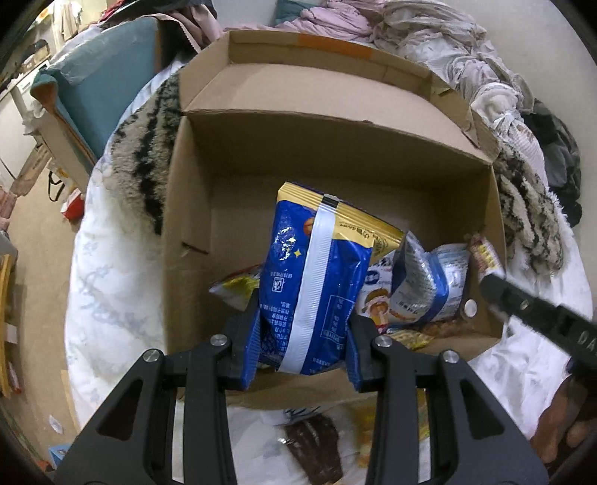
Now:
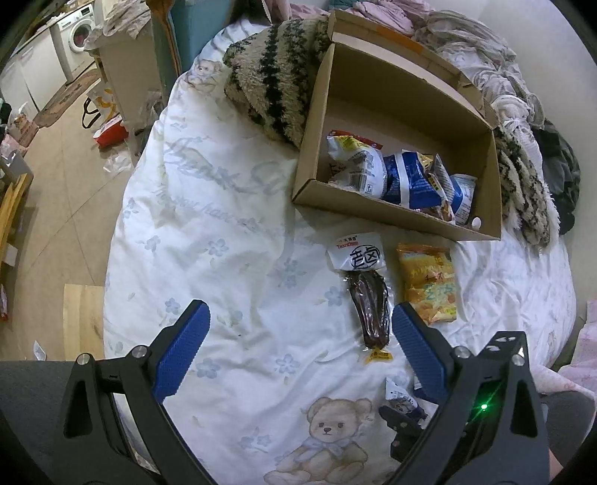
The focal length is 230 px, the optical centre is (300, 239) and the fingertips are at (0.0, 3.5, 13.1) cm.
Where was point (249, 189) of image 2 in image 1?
[159, 337]
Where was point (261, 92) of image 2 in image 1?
[140, 206]
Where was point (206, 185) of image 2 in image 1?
[119, 336]
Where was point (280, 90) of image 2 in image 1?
[158, 200]
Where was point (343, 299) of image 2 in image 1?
[282, 449]
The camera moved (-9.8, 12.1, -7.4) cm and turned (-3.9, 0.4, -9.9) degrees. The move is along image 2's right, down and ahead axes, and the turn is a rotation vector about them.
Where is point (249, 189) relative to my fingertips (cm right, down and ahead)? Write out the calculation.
Same point in image 1: (159, 337)
Lens distortion: too large to triangulate
Depth ≈ 26.2 cm
Right of the camera ≈ -5.9 cm
Down from the camera ≈ -5.9 cm
Offset = (right, down, depth) - fingertips = (-5.9, -5.9, 26.2) - (0.0, 3.5, 13.1) = (-5.9, -9.4, 13.1) cm
Between the fingers? no
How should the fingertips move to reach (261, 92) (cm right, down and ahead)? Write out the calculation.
Same point in image 1: (140, 206)
Lens distortion: too large to triangulate
Depth ≈ 25.5 cm
Right of the camera ≈ -5.0 cm
Down from the camera ≈ -19.3 cm
Offset = (right, down, depth) - fingertips = (-5.0, -19.3, 25.5) - (0.0, 3.5, 13.1) = (-5.0, -22.8, 12.4) cm
Between the fingers? no
